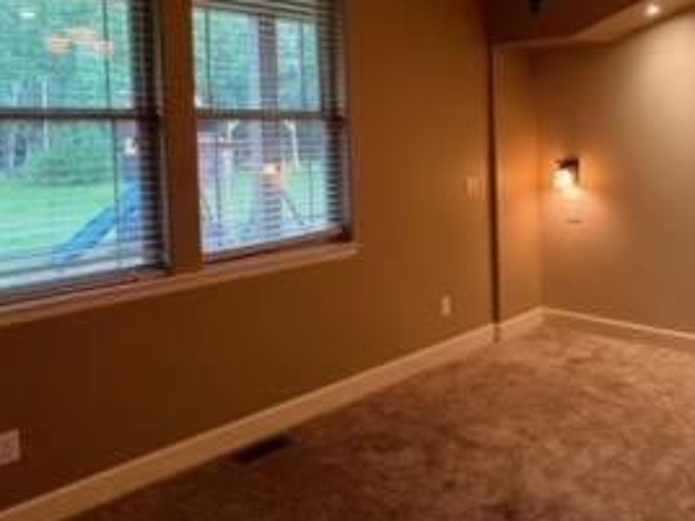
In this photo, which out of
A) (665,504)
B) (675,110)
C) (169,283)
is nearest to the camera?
(665,504)

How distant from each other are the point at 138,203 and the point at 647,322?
308 cm

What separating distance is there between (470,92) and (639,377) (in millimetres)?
1998

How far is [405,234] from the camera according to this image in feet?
14.1

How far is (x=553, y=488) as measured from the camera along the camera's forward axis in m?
2.98

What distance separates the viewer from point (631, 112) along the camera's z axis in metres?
4.29

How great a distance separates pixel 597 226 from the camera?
15.2ft

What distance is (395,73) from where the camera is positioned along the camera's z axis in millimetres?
4056

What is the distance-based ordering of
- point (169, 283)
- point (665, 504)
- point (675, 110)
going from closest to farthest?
point (665, 504)
point (169, 283)
point (675, 110)

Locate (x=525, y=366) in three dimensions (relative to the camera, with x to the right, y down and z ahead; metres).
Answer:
(1.10, 0.63, 4.39)

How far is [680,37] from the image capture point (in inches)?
156

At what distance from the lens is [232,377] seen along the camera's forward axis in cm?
366

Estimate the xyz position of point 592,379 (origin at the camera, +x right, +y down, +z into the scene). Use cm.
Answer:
(141, 67, 407)

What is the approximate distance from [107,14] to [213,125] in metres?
0.66

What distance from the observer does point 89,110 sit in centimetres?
311

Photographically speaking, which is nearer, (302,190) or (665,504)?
(665,504)

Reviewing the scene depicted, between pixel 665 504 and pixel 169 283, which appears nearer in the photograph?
pixel 665 504

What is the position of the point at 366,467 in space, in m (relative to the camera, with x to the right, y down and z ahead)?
(0.12, 0.87, 3.34)

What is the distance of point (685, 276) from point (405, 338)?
5.75ft

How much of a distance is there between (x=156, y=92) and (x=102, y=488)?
1622 mm

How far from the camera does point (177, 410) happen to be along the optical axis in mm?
3497

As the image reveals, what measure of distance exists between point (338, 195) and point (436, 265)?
32.8 inches
